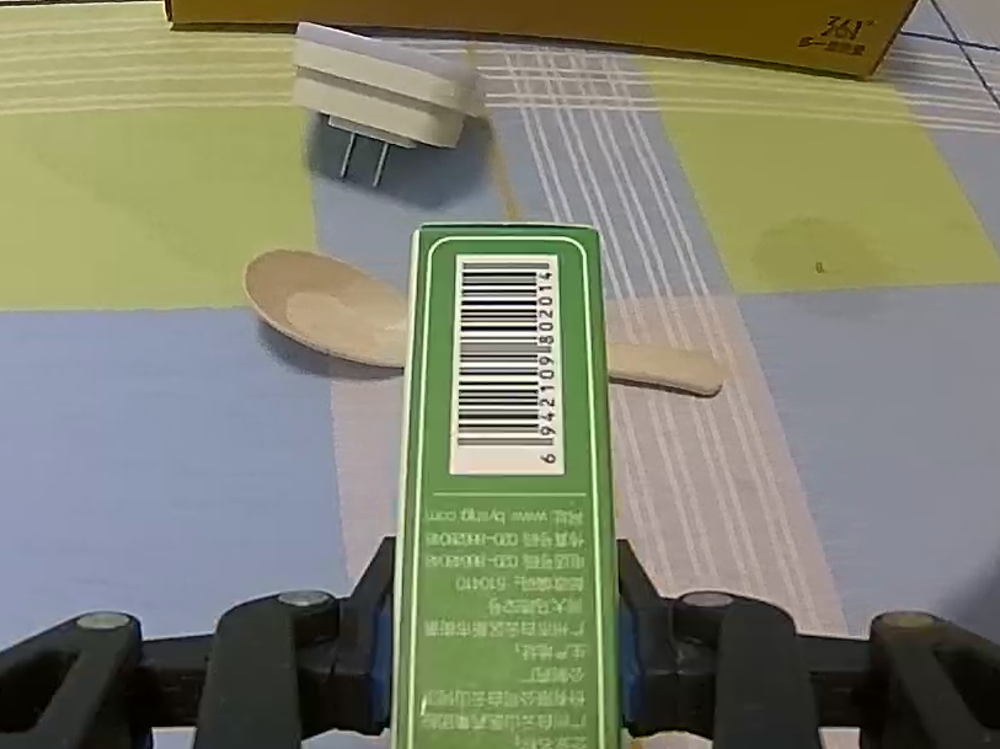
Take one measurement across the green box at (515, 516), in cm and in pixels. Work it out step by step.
Actual span ≈ 2.9 cm
Endpoints: (399, 516), (613, 516)
Apparent span = 613 − 399 = 214 px
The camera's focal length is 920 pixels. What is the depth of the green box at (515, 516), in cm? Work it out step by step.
Distance = focal length × actual span ÷ apparent span = 920 × 2.9 ÷ 214 = 12.5 cm
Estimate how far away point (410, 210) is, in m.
0.322
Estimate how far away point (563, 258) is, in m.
0.141
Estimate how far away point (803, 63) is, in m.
0.416
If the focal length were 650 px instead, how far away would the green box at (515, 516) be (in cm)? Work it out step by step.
Distance = focal length × actual span ÷ apparent span = 650 × 2.9 ÷ 214 = 8.8 cm
